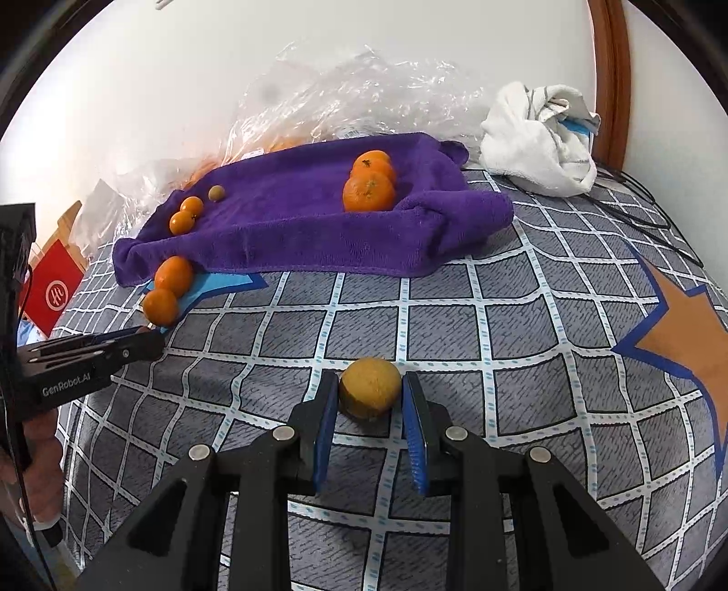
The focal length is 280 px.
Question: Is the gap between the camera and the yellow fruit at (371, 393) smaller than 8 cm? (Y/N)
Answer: N

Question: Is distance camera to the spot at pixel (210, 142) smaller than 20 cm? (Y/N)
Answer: N

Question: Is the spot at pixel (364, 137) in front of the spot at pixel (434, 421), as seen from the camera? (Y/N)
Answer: N

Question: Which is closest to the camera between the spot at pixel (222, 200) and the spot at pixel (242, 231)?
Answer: spot at pixel (242, 231)

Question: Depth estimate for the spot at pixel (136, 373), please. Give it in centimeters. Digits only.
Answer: 15.5

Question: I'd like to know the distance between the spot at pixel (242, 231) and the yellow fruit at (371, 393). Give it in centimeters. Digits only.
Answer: 15.3

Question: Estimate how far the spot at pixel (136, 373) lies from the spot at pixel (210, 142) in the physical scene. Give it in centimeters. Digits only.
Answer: 52.1

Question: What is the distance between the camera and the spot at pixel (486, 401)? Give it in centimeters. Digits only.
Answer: 11.4

